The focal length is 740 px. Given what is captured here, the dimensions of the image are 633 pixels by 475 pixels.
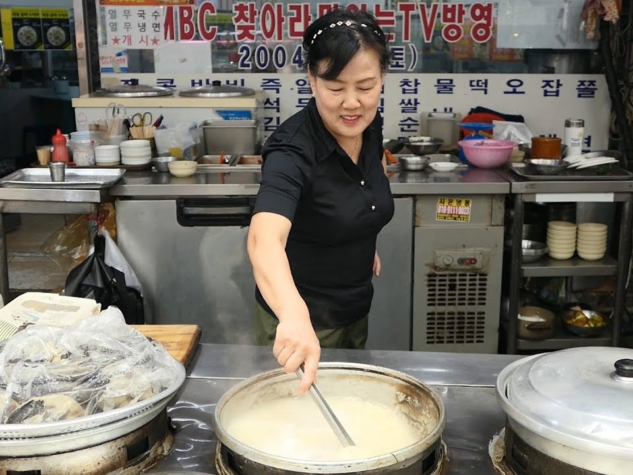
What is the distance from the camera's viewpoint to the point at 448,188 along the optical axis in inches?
145

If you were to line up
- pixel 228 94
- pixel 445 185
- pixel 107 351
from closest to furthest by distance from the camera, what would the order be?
pixel 107 351 → pixel 445 185 → pixel 228 94

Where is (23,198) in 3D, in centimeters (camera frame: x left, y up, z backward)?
(138, 18, -352)

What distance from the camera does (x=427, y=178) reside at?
3811mm

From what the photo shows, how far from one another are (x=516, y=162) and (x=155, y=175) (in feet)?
6.56

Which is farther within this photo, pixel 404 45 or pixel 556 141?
pixel 404 45

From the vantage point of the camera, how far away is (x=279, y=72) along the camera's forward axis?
4924 mm

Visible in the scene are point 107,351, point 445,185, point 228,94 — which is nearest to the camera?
point 107,351

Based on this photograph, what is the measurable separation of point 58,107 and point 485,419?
7172 millimetres

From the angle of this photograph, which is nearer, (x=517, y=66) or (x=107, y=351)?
(x=107, y=351)

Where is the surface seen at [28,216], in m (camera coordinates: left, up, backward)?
(2.87, 0.21, -7.45)

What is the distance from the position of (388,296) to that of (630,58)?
2.37 m

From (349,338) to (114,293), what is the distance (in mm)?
1454

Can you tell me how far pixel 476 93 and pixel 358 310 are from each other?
9.65 feet

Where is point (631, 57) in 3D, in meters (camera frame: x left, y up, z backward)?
(-2.02, 1.15, -4.71)

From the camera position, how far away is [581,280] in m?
4.56

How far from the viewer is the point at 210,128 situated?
169 inches

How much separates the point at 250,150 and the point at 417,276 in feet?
4.17

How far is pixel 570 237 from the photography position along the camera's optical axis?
393 cm

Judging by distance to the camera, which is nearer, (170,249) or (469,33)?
(170,249)

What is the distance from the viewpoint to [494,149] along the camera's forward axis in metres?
4.00

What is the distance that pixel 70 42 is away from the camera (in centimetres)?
755

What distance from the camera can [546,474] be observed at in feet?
3.88
